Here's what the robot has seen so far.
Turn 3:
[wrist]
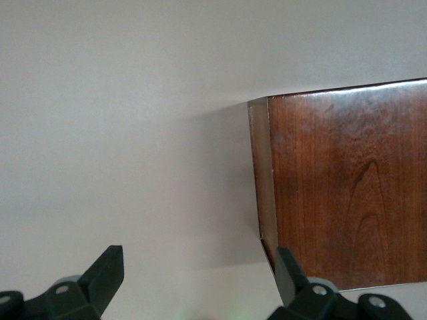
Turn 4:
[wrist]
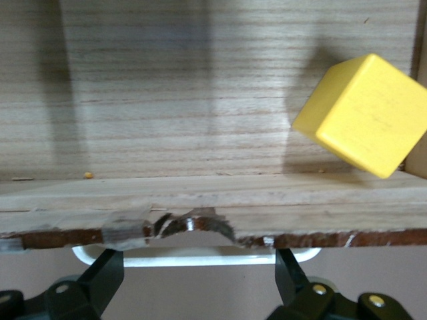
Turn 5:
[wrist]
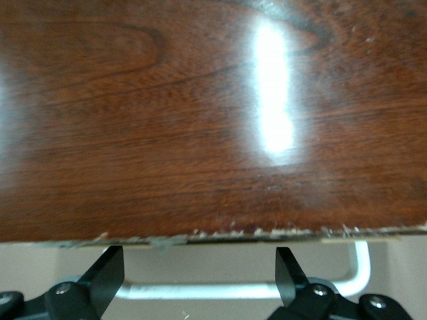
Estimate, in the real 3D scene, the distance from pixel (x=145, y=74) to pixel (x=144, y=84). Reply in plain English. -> The distance of pixel (x=145, y=74) from pixel (x=144, y=84) is about 6 millimetres.
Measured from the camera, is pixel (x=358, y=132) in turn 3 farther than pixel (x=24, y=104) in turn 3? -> no
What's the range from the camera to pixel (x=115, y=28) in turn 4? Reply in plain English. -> Pixel (x=115, y=28) in turn 4 appears at a camera distance of 168 millimetres.
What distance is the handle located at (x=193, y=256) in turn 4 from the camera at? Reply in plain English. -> In camera coordinates, the handle located at (x=193, y=256) in turn 4 has a depth of 162 millimetres.
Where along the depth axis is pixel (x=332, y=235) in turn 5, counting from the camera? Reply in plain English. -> The depth of pixel (x=332, y=235) in turn 5 is 110 millimetres.
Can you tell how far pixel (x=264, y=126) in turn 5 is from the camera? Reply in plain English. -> The depth of pixel (x=264, y=126) in turn 5 is 125 millimetres.
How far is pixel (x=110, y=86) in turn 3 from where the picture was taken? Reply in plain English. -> The scene depth at pixel (x=110, y=86) in turn 3 is 576 millimetres.
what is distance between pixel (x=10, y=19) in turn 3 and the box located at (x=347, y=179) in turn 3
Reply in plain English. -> The actual distance between pixel (x=10, y=19) in turn 3 and the box located at (x=347, y=179) in turn 3 is close to 735 millimetres.
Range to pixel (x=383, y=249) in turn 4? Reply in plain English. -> The camera's distance to pixel (x=383, y=249) in turn 4 comes out to 326 millimetres.
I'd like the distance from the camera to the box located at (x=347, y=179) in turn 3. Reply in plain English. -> The z-distance from the camera to the box located at (x=347, y=179) in turn 3 is 406 millimetres.
